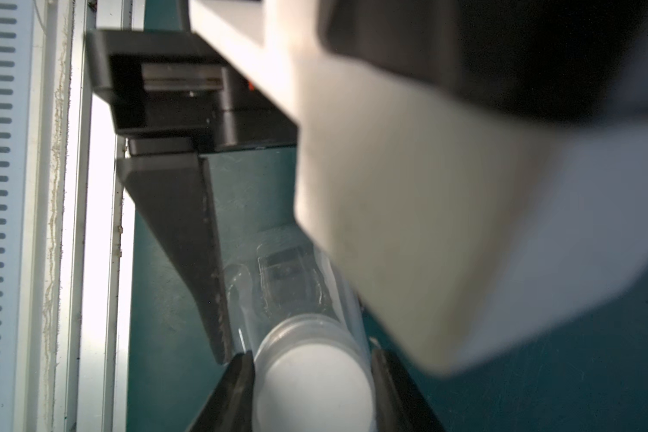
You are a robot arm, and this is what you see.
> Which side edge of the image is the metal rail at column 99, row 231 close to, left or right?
left
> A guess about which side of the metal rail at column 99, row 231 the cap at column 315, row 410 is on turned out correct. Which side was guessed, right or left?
right
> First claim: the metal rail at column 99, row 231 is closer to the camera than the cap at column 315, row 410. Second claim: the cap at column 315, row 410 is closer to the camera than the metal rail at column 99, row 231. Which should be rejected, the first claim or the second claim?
the first claim
